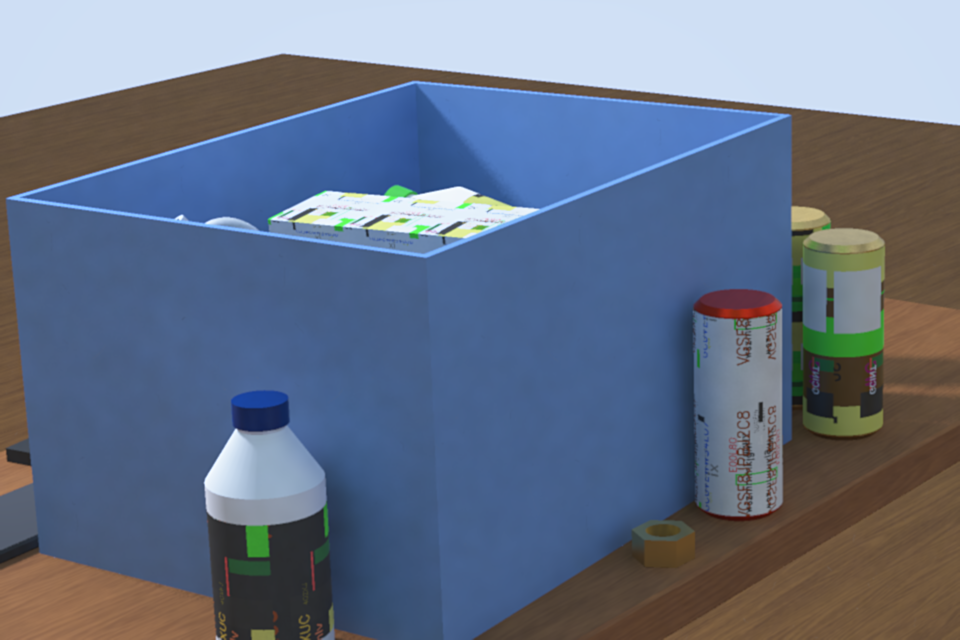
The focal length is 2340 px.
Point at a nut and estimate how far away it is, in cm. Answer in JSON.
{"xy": [663, 544], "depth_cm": 135.1}
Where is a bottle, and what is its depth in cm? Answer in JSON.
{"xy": [268, 529], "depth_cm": 120.7}
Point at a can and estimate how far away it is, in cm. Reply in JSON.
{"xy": [738, 404], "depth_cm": 139.7}
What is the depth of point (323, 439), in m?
1.258
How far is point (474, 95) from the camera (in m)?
1.633
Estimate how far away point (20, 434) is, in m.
4.069
